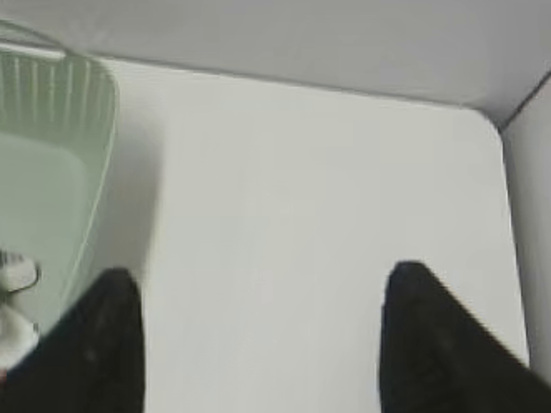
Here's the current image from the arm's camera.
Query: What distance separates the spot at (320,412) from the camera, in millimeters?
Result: 484 millimeters
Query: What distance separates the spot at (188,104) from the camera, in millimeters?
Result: 559 millimeters
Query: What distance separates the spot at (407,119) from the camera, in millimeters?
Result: 585 millimeters
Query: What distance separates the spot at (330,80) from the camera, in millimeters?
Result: 577 millimeters
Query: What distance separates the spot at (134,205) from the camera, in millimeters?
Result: 520 millimeters
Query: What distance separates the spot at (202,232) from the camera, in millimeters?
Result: 520 millimeters
